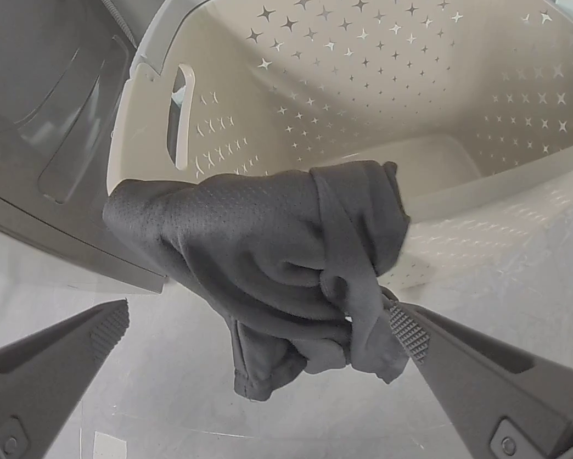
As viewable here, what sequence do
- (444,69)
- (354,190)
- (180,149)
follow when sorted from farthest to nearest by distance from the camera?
(444,69) > (180,149) > (354,190)

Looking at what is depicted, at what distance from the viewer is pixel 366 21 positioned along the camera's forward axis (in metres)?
0.254

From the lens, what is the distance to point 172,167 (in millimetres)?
169

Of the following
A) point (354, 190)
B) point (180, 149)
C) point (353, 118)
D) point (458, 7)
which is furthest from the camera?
point (353, 118)

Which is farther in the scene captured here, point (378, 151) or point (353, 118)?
point (378, 151)

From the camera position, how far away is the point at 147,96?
0.158 meters

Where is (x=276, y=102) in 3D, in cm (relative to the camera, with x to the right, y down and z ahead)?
(-1.1, -16.6, 35.0)

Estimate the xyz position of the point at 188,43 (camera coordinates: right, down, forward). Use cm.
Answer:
(-8.7, -16.5, 21.0)

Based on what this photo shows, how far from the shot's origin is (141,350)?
457 mm

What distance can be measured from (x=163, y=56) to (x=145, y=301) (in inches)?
17.20

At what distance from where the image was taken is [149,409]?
41.7 cm

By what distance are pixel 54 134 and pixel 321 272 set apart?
33.3cm

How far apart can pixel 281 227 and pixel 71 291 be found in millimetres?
648

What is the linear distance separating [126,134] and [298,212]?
4.15 inches

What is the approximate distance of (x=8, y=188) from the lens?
0.200m

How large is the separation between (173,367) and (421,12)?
603 mm

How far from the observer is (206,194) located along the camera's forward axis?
3.89 inches

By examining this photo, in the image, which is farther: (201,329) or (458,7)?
(201,329)

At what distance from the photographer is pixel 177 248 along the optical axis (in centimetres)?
10.0

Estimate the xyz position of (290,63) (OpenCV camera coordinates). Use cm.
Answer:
(0.8, -19.3, 29.7)

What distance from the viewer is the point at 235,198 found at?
0.097 m

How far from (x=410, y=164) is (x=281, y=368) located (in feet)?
1.289

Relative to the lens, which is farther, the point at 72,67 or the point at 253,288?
the point at 72,67
